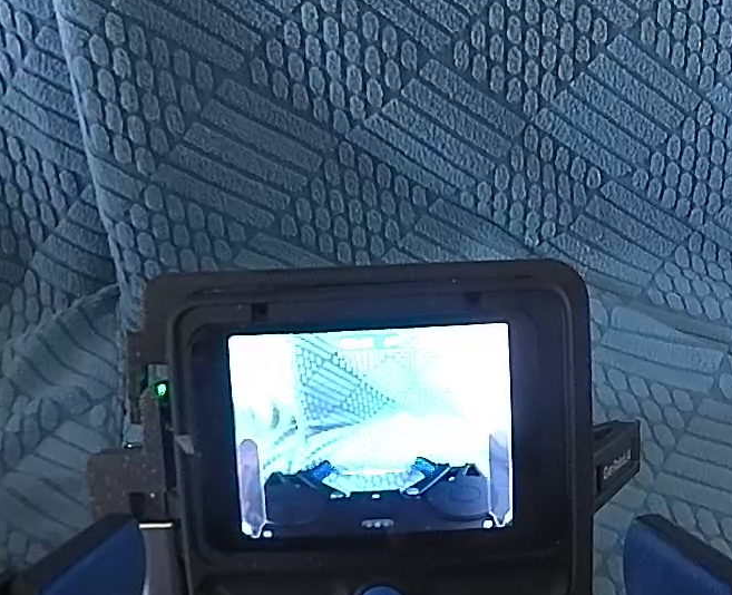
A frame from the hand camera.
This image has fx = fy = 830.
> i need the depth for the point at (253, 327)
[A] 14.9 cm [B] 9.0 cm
A
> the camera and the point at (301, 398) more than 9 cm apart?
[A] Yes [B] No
A
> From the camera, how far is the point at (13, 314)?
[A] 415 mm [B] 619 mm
A
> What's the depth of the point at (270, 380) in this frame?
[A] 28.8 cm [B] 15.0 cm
B
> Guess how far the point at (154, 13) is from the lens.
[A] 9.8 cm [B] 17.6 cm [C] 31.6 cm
C
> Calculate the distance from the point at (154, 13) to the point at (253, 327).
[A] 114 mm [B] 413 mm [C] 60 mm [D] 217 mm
D
